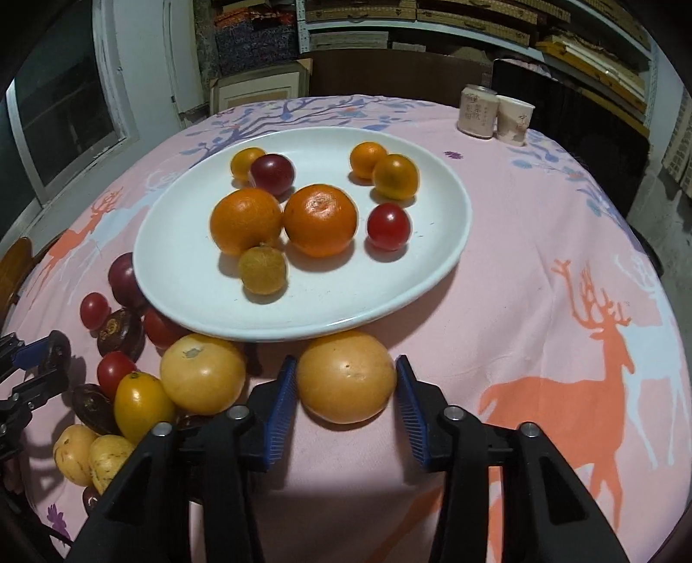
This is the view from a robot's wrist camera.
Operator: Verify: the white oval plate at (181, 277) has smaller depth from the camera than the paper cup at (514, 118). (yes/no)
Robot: yes
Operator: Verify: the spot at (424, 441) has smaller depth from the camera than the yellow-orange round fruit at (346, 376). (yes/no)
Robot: yes
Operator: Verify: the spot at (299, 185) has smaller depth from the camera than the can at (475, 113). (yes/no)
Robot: yes
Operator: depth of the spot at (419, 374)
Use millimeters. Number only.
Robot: 125
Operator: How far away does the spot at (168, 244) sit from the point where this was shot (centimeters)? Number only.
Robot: 17.0
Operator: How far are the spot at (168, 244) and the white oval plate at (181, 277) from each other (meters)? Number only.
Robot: 0.042
